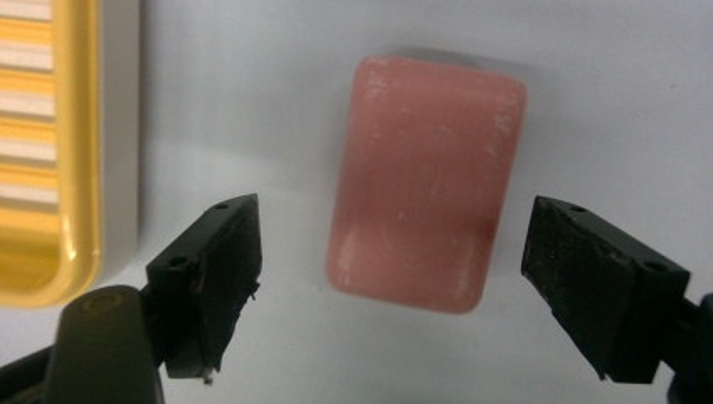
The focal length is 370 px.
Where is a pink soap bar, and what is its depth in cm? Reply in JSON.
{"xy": [436, 115], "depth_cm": 10.6}
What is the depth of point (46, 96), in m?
0.133
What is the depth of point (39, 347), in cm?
16.4
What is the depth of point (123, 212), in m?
0.129
